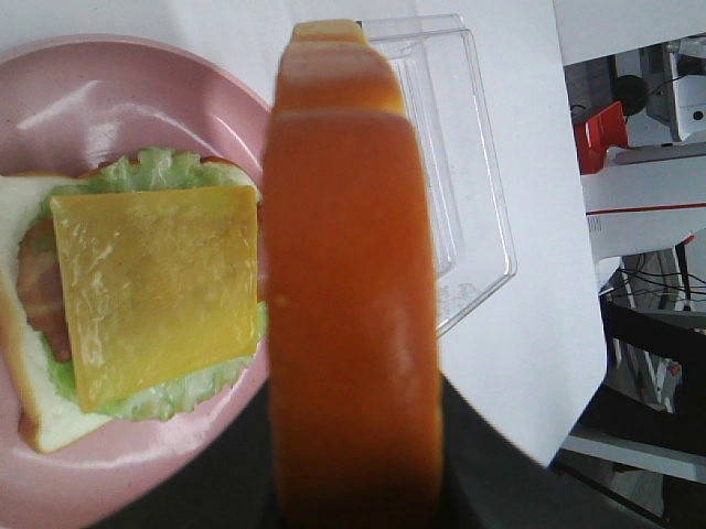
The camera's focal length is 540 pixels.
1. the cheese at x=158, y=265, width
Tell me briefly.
The cheese at x=158, y=265 is approximately 0.083 m in width.
